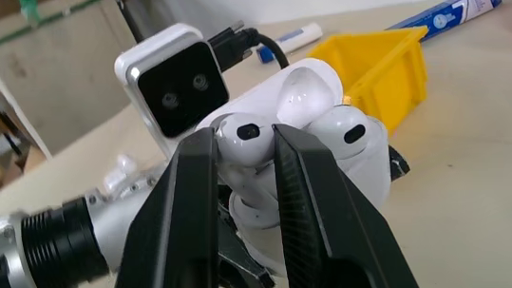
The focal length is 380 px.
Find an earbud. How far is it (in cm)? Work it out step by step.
Pixel: (245, 135)
Endpoints: (244, 113), (244, 165)
Size in pixels = 165 - 113 = 52 px
Physical size ≈ 1.4 cm
Depth = focal length * physical size / size in pixels = 380 * 1.4 / 52 = 10.2 cm
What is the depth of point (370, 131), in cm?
11.7
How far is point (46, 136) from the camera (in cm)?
108.1
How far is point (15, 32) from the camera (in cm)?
101.5
